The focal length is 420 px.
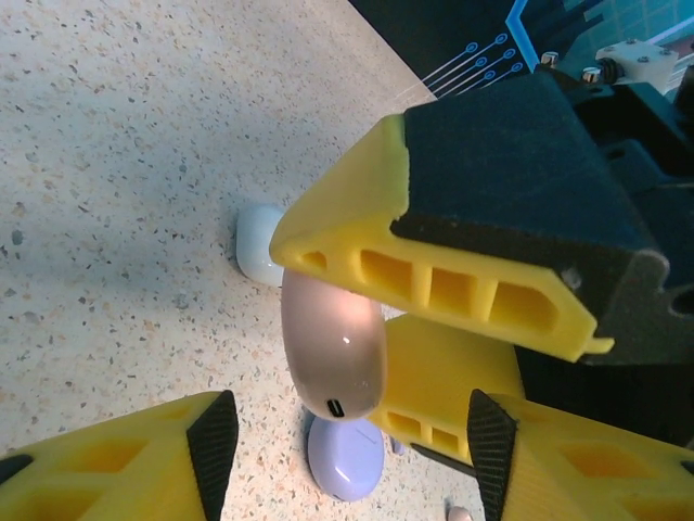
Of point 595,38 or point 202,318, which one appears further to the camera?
point 595,38

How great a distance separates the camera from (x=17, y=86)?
0.532 ft

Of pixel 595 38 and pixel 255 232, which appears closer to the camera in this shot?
pixel 255 232

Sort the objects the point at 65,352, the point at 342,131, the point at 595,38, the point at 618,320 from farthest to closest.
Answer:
1. the point at 595,38
2. the point at 342,131
3. the point at 65,352
4. the point at 618,320

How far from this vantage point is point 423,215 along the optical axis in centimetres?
6.4

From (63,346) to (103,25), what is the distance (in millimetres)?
159

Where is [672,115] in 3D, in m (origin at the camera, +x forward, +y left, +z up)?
(0.080, -0.063, 0.028)

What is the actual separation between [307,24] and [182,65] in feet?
0.66

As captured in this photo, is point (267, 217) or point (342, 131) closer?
point (267, 217)

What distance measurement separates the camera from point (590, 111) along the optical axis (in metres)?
0.09

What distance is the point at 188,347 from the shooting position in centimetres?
18.1

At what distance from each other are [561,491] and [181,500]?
5.7cm

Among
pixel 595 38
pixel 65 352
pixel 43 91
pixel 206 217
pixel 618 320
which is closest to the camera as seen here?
pixel 618 320

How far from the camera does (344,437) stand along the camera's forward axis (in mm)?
209

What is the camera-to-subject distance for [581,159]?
2.56 inches

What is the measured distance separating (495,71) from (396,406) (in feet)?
2.25

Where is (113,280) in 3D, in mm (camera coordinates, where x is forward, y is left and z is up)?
(165, 92, -8)

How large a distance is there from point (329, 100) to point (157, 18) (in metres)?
0.17

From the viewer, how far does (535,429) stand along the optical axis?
2.81 inches

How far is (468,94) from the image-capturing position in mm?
87

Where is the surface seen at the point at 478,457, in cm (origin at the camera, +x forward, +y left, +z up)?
(8.7, -2.7, -4.1)

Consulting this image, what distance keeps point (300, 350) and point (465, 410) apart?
2.02 inches

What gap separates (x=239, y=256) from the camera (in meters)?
0.21
